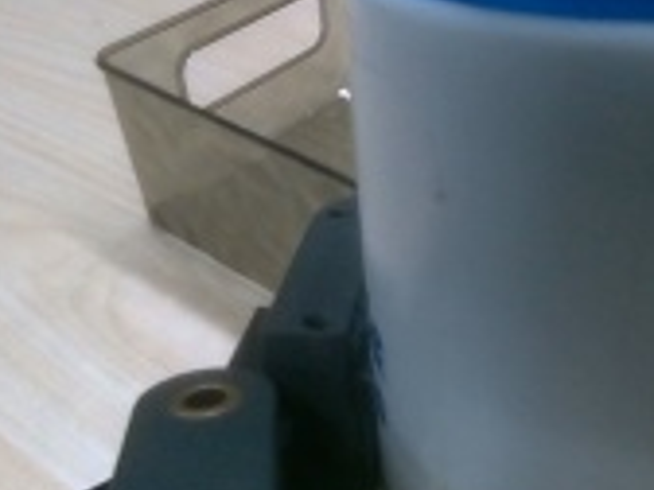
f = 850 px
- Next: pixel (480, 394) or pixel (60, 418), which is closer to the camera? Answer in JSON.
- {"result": "pixel (480, 394)"}
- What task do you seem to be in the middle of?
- Gripping or handling a container
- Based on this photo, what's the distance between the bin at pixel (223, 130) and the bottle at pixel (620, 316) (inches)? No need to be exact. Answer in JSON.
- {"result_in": 9}
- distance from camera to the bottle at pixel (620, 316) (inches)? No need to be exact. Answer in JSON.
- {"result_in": 2}
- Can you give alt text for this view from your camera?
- A dark gripper beside a whitish container with a blue top, with a tinted transparent bin behind on a light wood-grain surface.
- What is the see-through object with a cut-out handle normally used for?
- Storing and organizing small items
